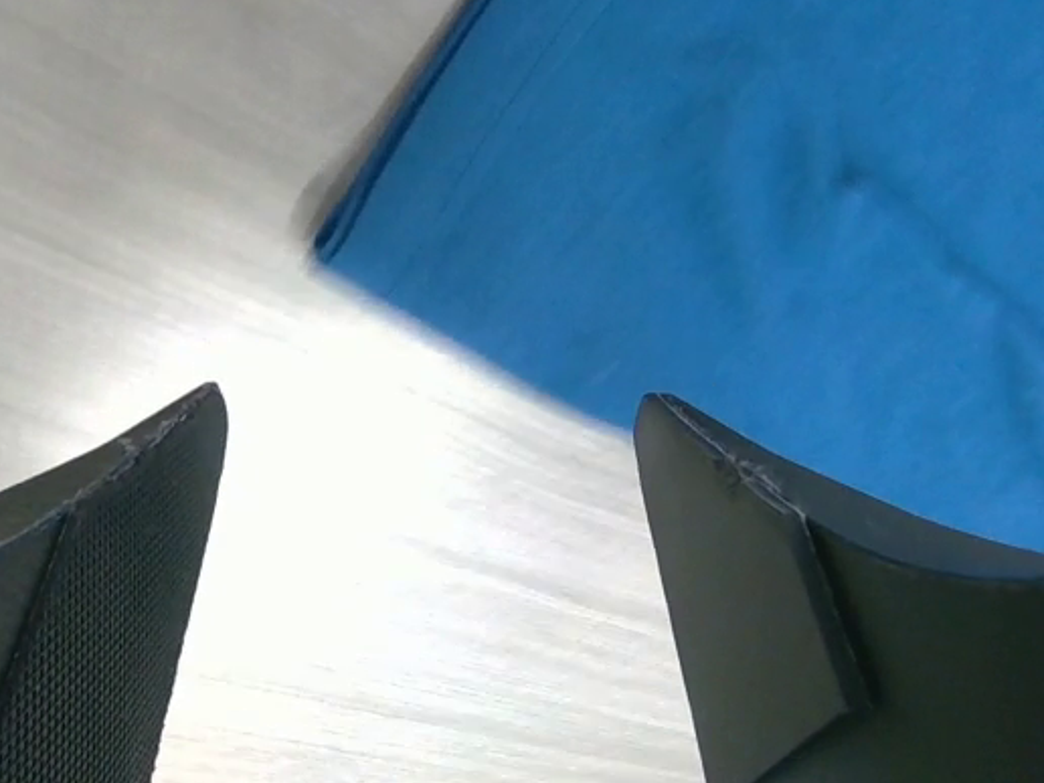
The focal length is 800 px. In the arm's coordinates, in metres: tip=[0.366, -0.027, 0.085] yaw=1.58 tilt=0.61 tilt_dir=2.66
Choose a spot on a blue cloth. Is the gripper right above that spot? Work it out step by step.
Blue cloth: at (747, 144)
Where the gripper would land: (354, 289)
Error right in the image ≈ 0.119 m
Error up in the image ≈ 0.034 m
Image right, in the arm's axes = (cos(yaw), sin(yaw)) = (cos(1.58), sin(1.58)) = (-0.009, 1.000)
Image up, in the arm's axes = (-sin(yaw), cos(yaw)) = (-1.000, -0.009)
Move = error right * image right + error up * image up = 0.119 * (-0.009, 1.000) + 0.034 * (-1.000, -0.009) = (-0.035, 0.119) m
Target = tip + move = (0.366, -0.027) + (-0.035, 0.119) = (0.331, 0.092) m
Length of the move = sqrt((-0.035)^2 + 0.119^2) = 0.124 m
Lined up (within 0.02 m)? 0.124 >= 0.02, so no
